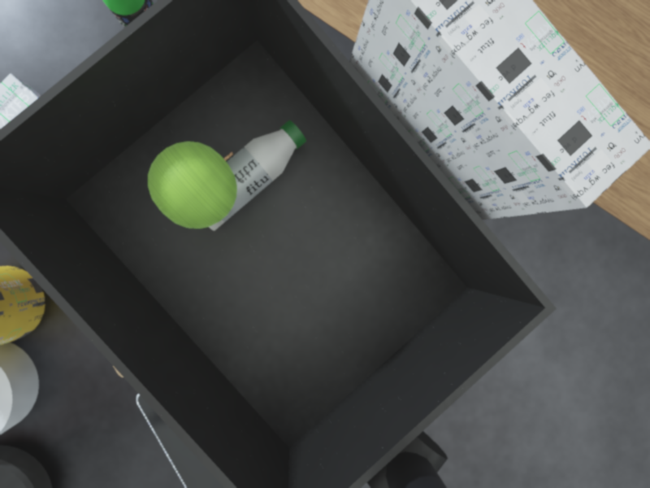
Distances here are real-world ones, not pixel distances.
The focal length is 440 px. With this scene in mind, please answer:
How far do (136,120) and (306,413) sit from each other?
1.248 feet

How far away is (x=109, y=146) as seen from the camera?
0.47 meters

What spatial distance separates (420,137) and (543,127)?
13.5cm

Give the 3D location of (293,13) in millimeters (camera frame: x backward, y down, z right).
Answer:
(-364, -189, -26)

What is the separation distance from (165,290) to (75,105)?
0.22m

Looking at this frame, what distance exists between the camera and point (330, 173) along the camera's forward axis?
527 mm

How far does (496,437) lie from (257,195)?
0.41 meters

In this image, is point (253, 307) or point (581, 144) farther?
point (253, 307)

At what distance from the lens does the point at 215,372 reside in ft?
1.65

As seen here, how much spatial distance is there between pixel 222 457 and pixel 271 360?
15.9 centimetres

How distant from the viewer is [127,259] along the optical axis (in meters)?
0.51

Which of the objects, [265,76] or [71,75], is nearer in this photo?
[71,75]

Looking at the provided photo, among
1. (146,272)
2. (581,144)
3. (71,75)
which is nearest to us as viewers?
(581,144)

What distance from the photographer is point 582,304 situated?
21.85 inches

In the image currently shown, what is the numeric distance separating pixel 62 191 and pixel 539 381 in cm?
60.1

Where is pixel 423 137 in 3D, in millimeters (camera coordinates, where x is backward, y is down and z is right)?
(-377, -90, 84)

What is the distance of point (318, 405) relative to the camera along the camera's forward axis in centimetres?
52.7

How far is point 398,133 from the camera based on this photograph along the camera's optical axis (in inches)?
14.34

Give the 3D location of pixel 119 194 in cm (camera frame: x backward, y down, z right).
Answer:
(-50.9, -5.6, -23.6)

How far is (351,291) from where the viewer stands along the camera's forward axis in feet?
1.74

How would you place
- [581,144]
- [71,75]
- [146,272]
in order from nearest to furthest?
1. [581,144]
2. [71,75]
3. [146,272]

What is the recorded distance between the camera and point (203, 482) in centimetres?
51.4
